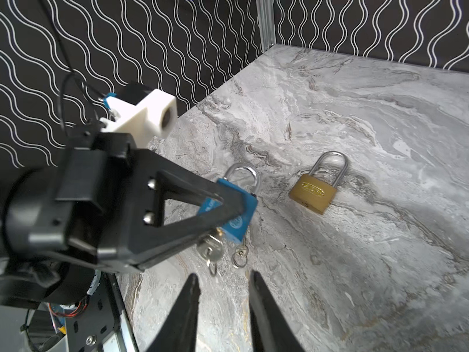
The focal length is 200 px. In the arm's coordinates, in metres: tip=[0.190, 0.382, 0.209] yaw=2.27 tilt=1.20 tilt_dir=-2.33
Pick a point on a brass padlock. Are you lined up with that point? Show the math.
Brass padlock: pixel (313, 193)
Going straight down, the gripper lands at: (266, 326)
Offset right in the image ≈ 0.097 m
Offset up in the image ≈ 0.151 m
Image right, in the arm's axes = (cos(yaw), sin(yaw)) = (cos(2.27), sin(2.27)) = (-0.644, 0.765)
Image up, in the arm's axes = (-sin(yaw), cos(yaw)) = (-0.765, -0.644)
Move = offset right × image right + offset up × image up = 0.097 × (-0.644, 0.765) + 0.151 × (-0.765, -0.644) = (-0.178, -0.023) m
New position = tip + move = (0.190, 0.382) + (-0.178, -0.023) = (0.012, 0.359) m
Distance to move = √((-0.178)² + (-0.023)²) = 0.179 m
Lined up (within 0.02 m)? 0.179 ≥ 0.02, so no
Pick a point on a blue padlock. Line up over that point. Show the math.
Blue padlock: pixel (234, 229)
Going straight down, the gripper lands at: (266, 326)
Offset right in the image ≈ 0.002 m
Offset up in the image ≈ 0.039 m
Image right, in the arm's axes = (cos(yaw), sin(yaw)) = (cos(2.27), sin(2.27)) = (-0.644, 0.765)
Image up, in the arm's axes = (-sin(yaw), cos(yaw)) = (-0.765, -0.644)
Move = offset right × image right + offset up × image up = 0.002 × (-0.644, 0.765) + 0.039 × (-0.765, -0.644) = (-0.031, -0.024) m
New position = tip + move = (0.190, 0.382) + (-0.031, -0.024) = (0.159, 0.358) m
Distance to move = √((-0.031)² + (-0.024)²) = 0.039 m
Already lined up (within 0.02 m)? 0.039 ≥ 0.02, so no
